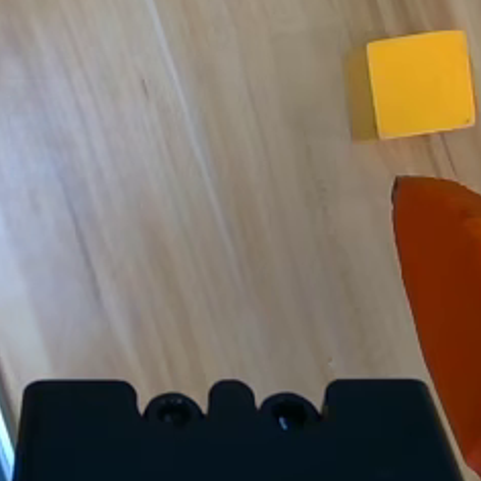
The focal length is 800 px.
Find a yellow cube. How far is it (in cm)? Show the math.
Location: (422, 94)
Opposite edges: (371, 91), (472, 77)
Apparent size = √((472 - 371)² + (91 - 77)²) = 102 px
True size ≈ 4.0 cm
Depth = focal length · true size / apparent size = 800 · 4.0 / 102 = 31.4 cm
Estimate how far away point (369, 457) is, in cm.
7.4
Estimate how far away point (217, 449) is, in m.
0.076
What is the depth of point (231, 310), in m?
0.351
